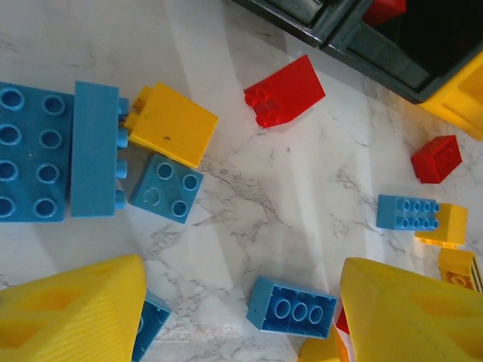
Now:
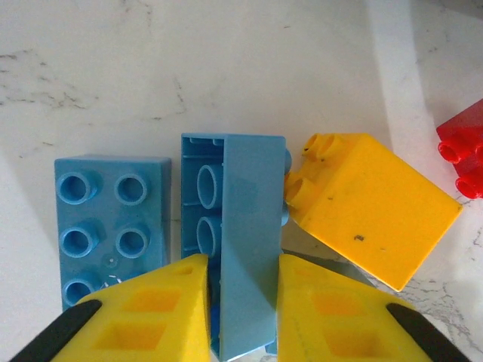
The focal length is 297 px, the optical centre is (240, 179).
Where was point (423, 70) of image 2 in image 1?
[233, 58]
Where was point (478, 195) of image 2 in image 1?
[267, 125]
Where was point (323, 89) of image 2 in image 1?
[179, 61]
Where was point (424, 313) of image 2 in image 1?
[249, 200]
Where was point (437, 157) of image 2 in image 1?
[245, 106]
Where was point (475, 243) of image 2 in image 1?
[271, 157]
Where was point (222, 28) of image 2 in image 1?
[117, 17]
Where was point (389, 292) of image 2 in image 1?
[228, 186]
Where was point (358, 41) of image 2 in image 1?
[198, 38]
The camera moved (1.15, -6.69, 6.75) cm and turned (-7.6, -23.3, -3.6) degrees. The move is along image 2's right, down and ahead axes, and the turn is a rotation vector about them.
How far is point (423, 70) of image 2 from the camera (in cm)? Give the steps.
Same point in image 1: (233, 58)
Lens distortion: small
Without the rotation = (233, 58) rotated by (7.6, 23.3, 3.6) degrees = (375, -1)
Disparity in y = -1 - 70 = -71 px
Pixels from centre = -1 - 179 = -180 px
Depth = (focal length * move down - pixels from centre * move ahead) / disparity = (297 * (-6.69) - (-180) * 6.75) / (-71) = (-1986.93 - (-1215)) / (-71) = -771.93 / (-71) = 10.9 cm
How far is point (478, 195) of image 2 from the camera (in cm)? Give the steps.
Same point in image 1: (267, 125)
Lens distortion: small
Without the rotation = (267, 125) rotated by (7.6, 23.3, 3.6) degrees = (411, 78)
Disparity in y = 78 - 195 = -117 px
Pixels from centre = 78 - 179 = -101 px
Depth = (focal length * move down - pixels from centre * move ahead) / disparity = (297 * (-6.69) - (-101) * 6.75) / (-117) = (-1986.93 - (-681.75)) / (-117) = -1305.18 / (-117) = 11.2 cm
